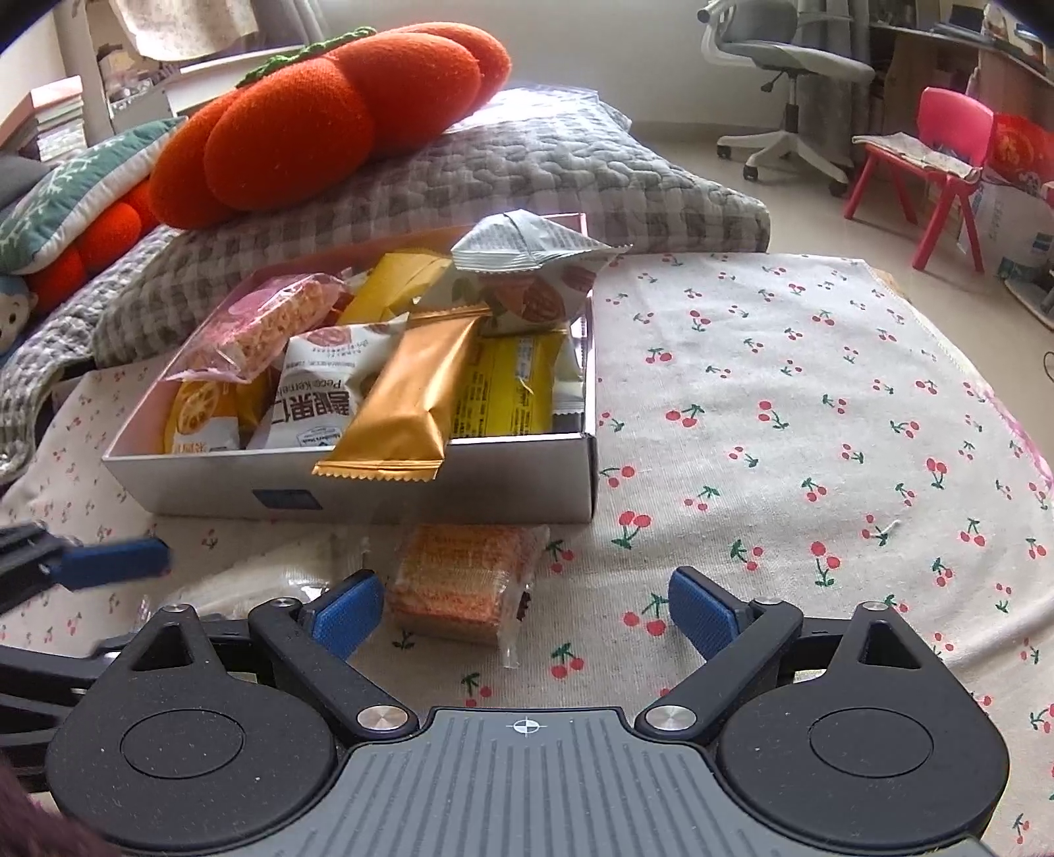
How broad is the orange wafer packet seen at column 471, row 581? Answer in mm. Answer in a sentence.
The breadth of the orange wafer packet seen at column 471, row 581 is about 43 mm.
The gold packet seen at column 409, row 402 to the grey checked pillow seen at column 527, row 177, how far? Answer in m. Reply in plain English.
Straight-line distance, the gold packet seen at column 409, row 402 to the grey checked pillow seen at column 527, row 177: 0.246 m.
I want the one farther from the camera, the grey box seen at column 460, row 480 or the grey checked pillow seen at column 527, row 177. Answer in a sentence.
From the camera's viewpoint, the farther of the grey box seen at column 460, row 480 and the grey checked pillow seen at column 527, row 177 is the grey checked pillow.
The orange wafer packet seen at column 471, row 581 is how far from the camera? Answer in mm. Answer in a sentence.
In camera coordinates, the orange wafer packet seen at column 471, row 581 has a depth of 152 mm.
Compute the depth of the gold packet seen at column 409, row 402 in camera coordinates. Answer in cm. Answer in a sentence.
In this image, the depth of the gold packet seen at column 409, row 402 is roughly 15.9 cm.
